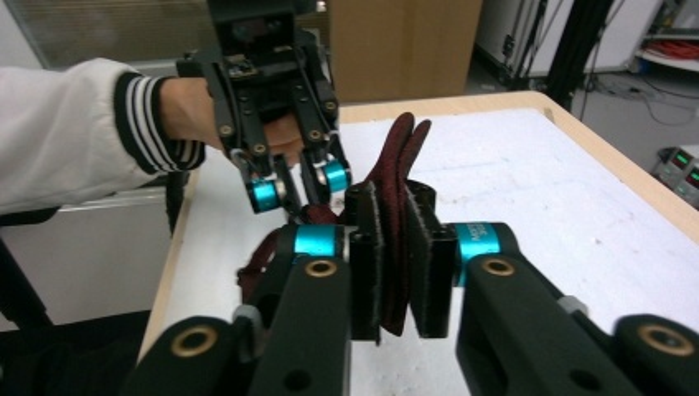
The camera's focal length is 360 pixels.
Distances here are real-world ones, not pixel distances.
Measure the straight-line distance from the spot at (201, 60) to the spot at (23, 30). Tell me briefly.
1.93 m

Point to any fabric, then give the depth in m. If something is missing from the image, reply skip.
(399, 177), 0.11 m

